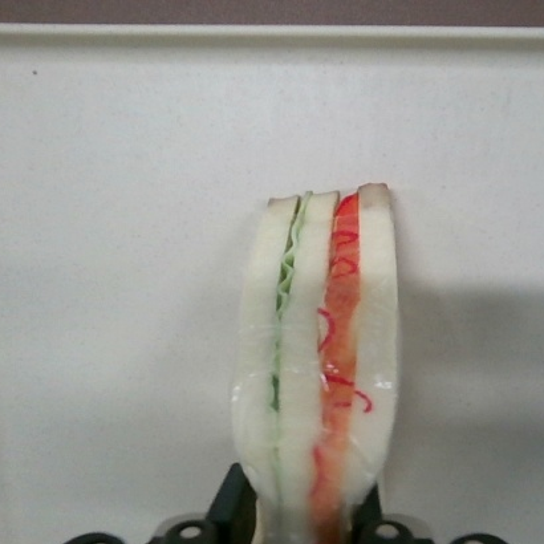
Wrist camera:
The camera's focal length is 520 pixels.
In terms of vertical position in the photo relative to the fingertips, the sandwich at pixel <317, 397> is further up.
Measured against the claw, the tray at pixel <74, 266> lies left.
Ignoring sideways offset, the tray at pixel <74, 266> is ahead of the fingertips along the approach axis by 0.061 metres.
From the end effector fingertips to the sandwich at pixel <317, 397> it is 0.044 metres.
